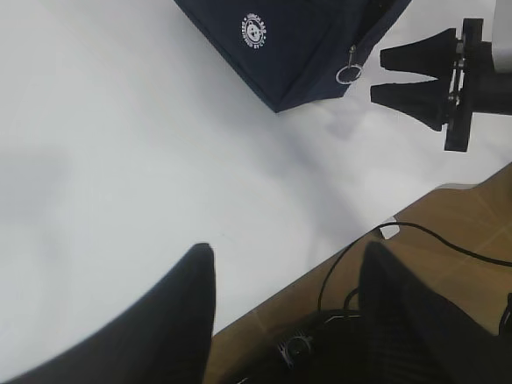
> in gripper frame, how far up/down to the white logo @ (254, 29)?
3.8 cm up
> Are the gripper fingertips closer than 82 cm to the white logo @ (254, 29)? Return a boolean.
true
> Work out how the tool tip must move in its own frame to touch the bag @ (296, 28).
1.0 cm right, 4.2 cm up and 32.1 cm forward
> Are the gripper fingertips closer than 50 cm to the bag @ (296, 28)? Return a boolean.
true
